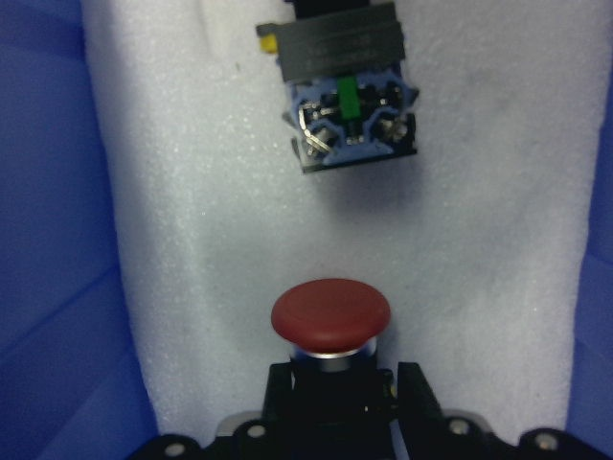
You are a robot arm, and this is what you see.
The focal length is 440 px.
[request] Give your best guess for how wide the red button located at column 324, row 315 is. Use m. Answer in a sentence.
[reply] Measured across, the red button located at column 324, row 315 comes to 0.038 meters.
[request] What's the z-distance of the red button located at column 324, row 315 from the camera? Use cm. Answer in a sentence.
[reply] From the viewpoint of this photo, the red button located at column 324, row 315 is 13.9 centimeters away.
